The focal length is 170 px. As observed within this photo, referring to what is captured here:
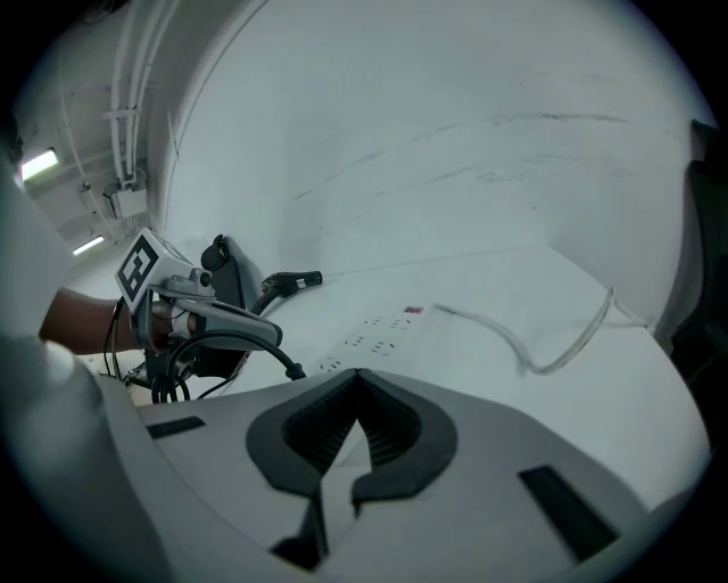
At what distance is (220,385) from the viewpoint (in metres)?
0.22

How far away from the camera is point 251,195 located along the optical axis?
0.62 m

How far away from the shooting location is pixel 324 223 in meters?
0.54

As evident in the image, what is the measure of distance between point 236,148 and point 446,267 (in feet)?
3.20

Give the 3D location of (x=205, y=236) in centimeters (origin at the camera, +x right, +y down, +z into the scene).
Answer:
(-121.9, -40.0, 102.3)

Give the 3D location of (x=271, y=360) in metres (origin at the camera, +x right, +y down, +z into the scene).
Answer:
(-0.156, 0.124, 0.261)

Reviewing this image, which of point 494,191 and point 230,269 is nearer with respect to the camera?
point 494,191

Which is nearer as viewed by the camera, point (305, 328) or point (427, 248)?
point (305, 328)

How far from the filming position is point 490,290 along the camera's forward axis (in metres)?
0.24

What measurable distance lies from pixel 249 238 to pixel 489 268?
966mm

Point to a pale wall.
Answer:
[455, 137]

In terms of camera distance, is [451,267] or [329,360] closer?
[329,360]

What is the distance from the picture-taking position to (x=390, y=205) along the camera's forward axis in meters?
0.43

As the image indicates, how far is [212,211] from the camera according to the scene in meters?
0.83

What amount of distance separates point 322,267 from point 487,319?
54.8cm

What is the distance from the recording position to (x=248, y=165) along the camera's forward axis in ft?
1.83

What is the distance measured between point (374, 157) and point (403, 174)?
89 mm

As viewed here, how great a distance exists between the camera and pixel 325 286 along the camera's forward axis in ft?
1.71
